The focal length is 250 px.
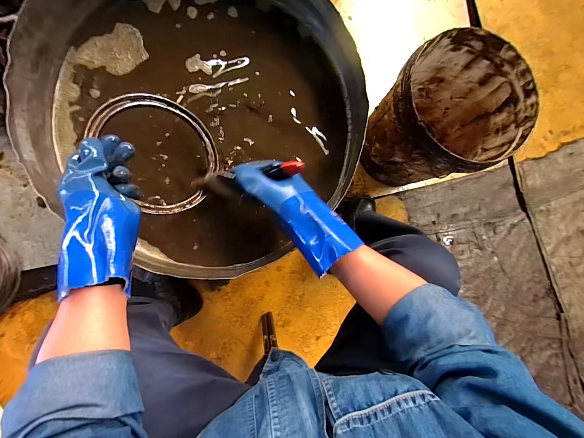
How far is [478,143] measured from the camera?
65.2cm

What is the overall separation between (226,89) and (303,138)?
171mm

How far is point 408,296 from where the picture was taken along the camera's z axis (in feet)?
1.02

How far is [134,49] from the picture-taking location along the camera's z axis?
46.1 centimetres

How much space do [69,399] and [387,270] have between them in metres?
0.35

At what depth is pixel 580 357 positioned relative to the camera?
0.73 metres

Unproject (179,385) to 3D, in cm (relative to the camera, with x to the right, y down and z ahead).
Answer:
(-15.7, 23.3, 35.4)

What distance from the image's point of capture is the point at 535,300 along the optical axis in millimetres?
757

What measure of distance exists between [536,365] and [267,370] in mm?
846

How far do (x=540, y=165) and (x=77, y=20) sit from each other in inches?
46.79

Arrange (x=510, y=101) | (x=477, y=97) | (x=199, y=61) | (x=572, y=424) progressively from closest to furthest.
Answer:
(x=572, y=424) → (x=199, y=61) → (x=510, y=101) → (x=477, y=97)

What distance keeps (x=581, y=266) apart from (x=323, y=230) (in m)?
0.90

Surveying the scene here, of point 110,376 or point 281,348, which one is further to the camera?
point 281,348

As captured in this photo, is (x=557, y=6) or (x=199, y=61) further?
(x=557, y=6)

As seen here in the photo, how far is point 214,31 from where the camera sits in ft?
1.59

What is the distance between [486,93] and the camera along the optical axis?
24.65 inches

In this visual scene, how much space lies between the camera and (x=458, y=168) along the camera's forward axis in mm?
550

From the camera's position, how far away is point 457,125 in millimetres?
727

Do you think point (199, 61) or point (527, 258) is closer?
point (199, 61)

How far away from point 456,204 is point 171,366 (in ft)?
2.86

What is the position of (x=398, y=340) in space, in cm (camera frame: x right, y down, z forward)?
(12.9, 14.7, 30.7)

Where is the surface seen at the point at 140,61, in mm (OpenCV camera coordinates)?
(-276, -288, 463)

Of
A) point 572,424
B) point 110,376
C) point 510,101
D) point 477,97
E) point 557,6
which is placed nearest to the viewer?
point 572,424
